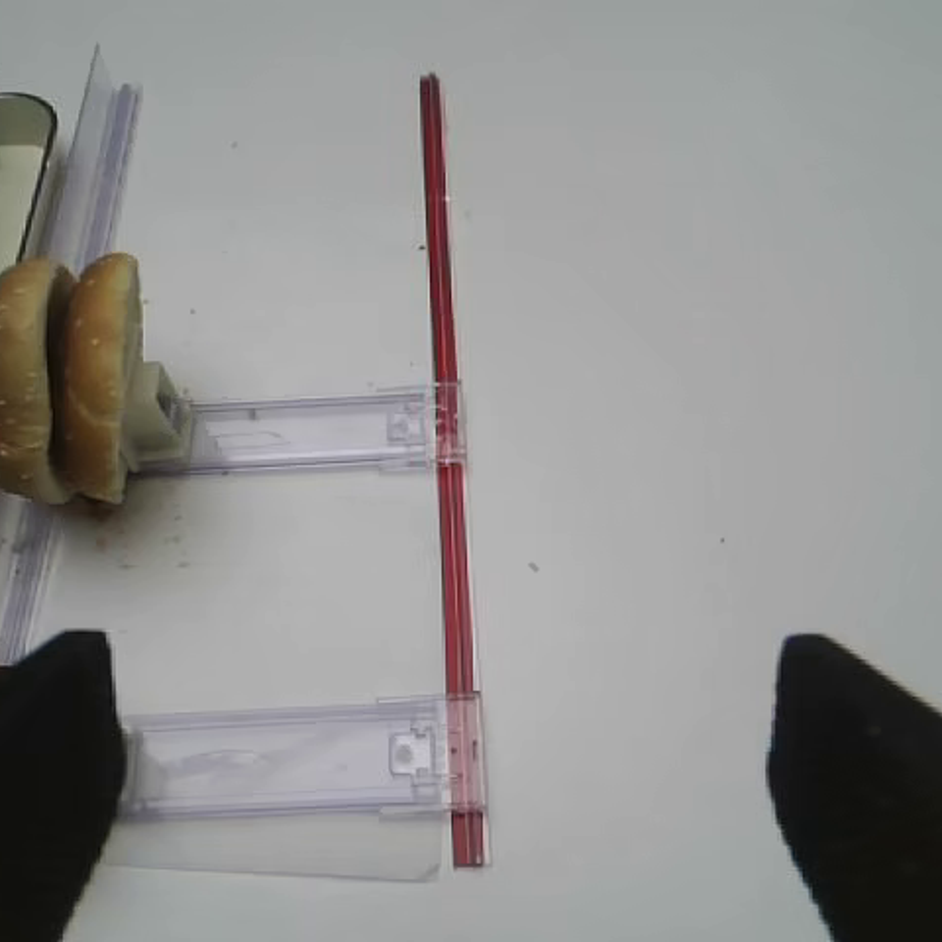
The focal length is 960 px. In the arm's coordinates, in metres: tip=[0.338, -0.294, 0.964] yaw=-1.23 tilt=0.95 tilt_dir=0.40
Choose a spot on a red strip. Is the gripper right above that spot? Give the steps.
Red strip: at (456, 593)
Going straight down, the gripper lands at: (495, 919)
Gap right in the picture ≈ -0.011 m
Gap up in the picture ≈ 0.110 m
Picture right, in the arm's axes = (cos(yaw), sin(yaw)) = (cos(-1.23), sin(-1.23)) = (0.334, -0.942)
Picture up, in the arm's axes = (-sin(yaw), cos(yaw)) = (0.942, 0.334)
Move = gap right × picture right + gap up × picture up = -0.011 × (0.334, -0.942) + 0.110 × (0.942, 0.334) = (0.100, 0.047) m
Target = tip + move = (0.338, -0.294) + (0.100, 0.047) = (0.438, -0.247) m
Distance to move = √(0.100² + 0.047²) = 0.110 m
Lined up (within 0.02 m)? 0.110 ≥ 0.02, so no
